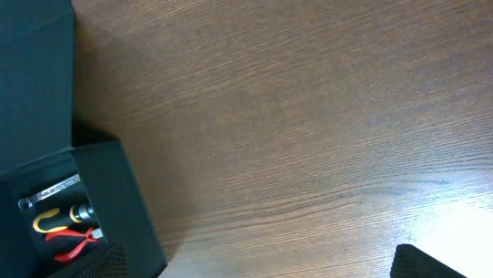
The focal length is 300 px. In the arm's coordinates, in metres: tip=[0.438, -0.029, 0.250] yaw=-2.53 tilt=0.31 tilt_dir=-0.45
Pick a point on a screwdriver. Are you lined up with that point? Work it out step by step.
Screwdriver: pixel (53, 221)
Where the gripper would land: (294, 146)
Gap right in the image ≈ -0.311 m
Gap up in the image ≈ -0.104 m
Image right, in the arm's axes = (cos(yaw), sin(yaw)) = (cos(-2.53), sin(-2.53)) = (-0.819, -0.574)
Image up, in the arm's axes = (-sin(yaw), cos(yaw)) = (0.574, -0.819)
Move = gap right * image right + gap up * image up = -0.311 * (-0.819, -0.574) + (-0.104) * (0.574, -0.819) = (0.195, 0.264) m
Goal = tip + move = (0.438, -0.029) + (0.195, 0.264) = (0.633, 0.235) m
Length of the move = sqrt(0.195^2 + 0.264^2) = 0.328 m
Lined up (within 0.02 m)? 0.328 >= 0.02, so no
